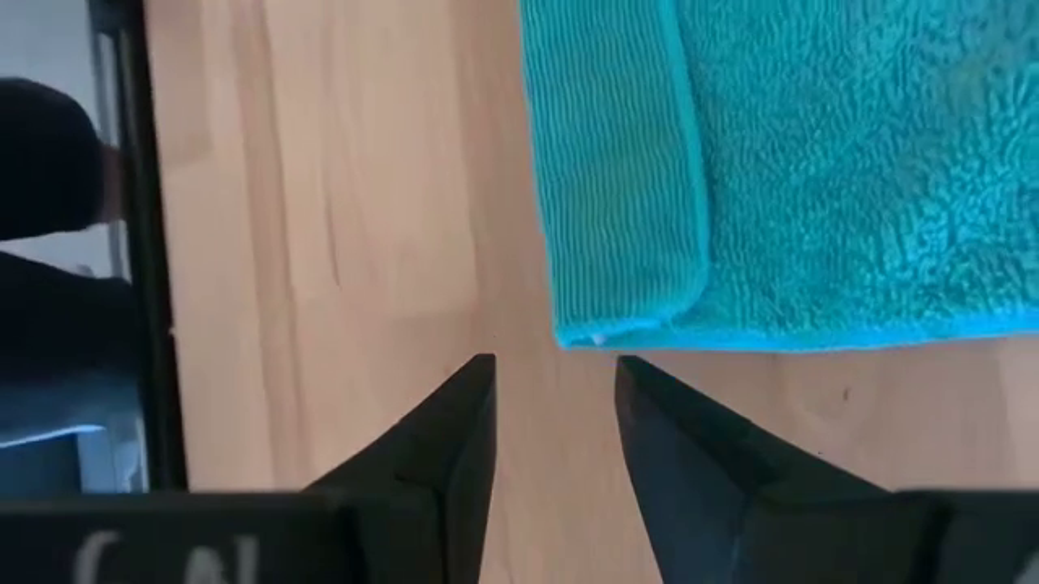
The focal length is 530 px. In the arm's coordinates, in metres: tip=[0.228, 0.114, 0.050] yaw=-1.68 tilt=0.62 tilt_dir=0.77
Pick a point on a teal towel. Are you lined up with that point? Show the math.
Teal towel: pixel (788, 143)
Going straight down, the gripper lands at: (645, 352)
Offset right in the image ~ 0.040 m
Offset up in the image ~ 0.059 m
Image right, in the arm's axes = (cos(yaw), sin(yaw)) = (cos(-1.68), sin(-1.68)) = (-0.109, -0.994)
Image up, in the arm's axes = (-sin(yaw), cos(yaw)) = (0.994, -0.109)
Move = offset right * image right + offset up * image up = 0.040 * (-0.109, -0.994) + 0.059 * (0.994, -0.109) = (0.054, -0.046) m
Goal = tip + move = (0.228, 0.114) + (0.054, -0.046) = (0.282, 0.068) m
Length of the move = sqrt(0.054**2 + (-0.046)**2) = 0.071 m
Lined up (within 0.02 m)? 0.071 >= 0.02, so no
